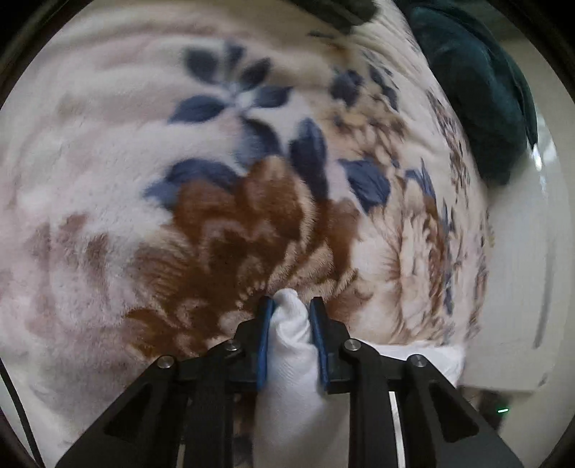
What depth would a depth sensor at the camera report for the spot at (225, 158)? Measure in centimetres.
9.6
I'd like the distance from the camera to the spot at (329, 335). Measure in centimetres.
7.9
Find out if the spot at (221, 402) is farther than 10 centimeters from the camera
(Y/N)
N
